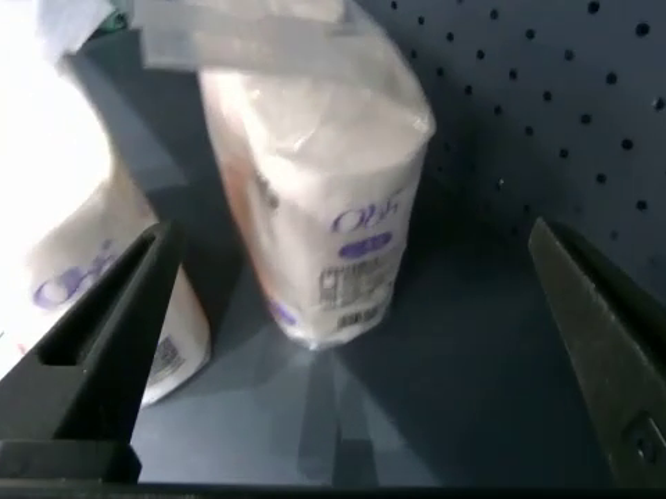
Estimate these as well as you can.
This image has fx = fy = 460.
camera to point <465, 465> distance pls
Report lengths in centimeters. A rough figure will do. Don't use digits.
Twenty-four centimetres.

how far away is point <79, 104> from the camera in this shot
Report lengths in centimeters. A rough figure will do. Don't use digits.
Sixteen centimetres.

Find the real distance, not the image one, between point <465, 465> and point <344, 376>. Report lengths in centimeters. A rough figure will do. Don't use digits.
Eight centimetres.

